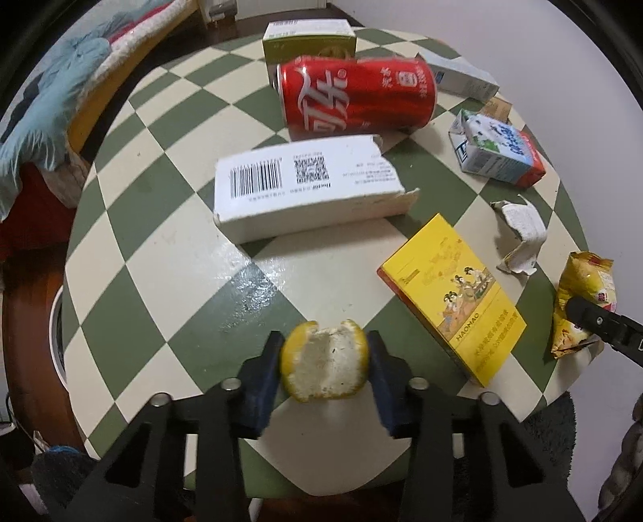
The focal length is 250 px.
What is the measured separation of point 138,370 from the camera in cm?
15.0

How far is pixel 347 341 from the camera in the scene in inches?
4.28

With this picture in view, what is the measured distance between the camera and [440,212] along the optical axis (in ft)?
0.605

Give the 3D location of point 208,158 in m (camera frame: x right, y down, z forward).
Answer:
(-0.114, -0.112, 0.204)

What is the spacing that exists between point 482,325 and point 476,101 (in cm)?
30.6

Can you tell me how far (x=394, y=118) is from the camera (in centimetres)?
16.6

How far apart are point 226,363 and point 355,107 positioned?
0.212 metres

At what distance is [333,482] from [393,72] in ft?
1.027

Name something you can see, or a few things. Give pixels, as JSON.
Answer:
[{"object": "snack bag", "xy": [584, 280]}]

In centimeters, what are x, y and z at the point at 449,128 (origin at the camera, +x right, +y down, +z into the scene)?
(13.8, -15.9, 21.3)

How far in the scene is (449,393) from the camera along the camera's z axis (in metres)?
0.146

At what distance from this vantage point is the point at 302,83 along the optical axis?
0.467 ft

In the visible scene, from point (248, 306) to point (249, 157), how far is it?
0.344 ft

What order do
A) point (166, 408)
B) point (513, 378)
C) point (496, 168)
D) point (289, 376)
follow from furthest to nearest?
1. point (496, 168)
2. point (513, 378)
3. point (289, 376)
4. point (166, 408)

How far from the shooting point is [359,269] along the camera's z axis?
0.564 ft

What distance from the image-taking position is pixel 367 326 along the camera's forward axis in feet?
0.526

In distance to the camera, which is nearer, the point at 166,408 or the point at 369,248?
the point at 166,408

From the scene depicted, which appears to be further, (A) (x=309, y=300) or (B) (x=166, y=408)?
(A) (x=309, y=300)
